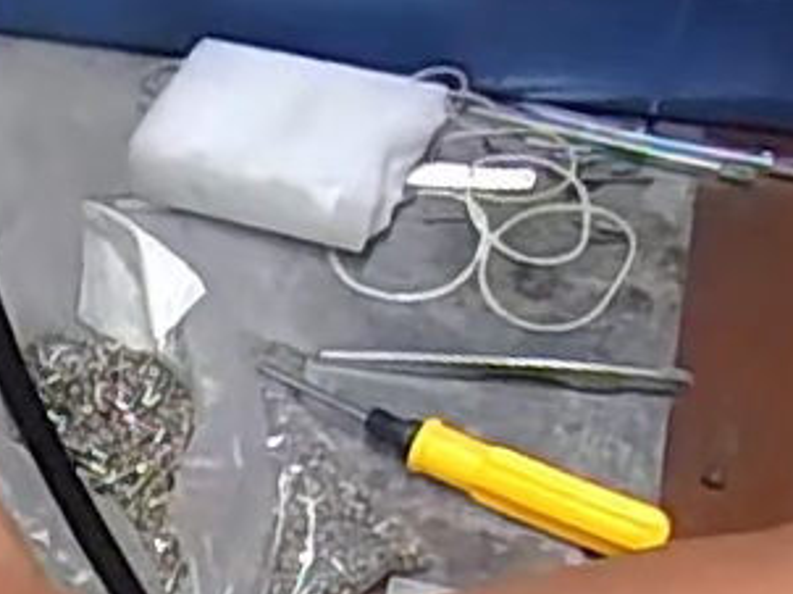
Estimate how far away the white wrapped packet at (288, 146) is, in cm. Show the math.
Edges: (148, 106), (411, 173)
Real size parallel to the image plane ≈ 8.6 cm
Apparent size = √((411 - 148)² + (173 - 106)²) = 271 px
Focal length ≈ 1480 px
Depth = focal length × real size / apparent size = 1480 × 8.6 / 271 = 47.0 cm
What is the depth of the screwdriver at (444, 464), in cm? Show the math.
Edges: (262, 372), (672, 536)
Real size parallel to the image plane ≈ 12.0 cm
Apparent size = √((672 - 262)² + (536 - 372)²) = 442 px
Depth = focal length × real size / apparent size = 1480 × 12.0 / 442 = 40.2 cm
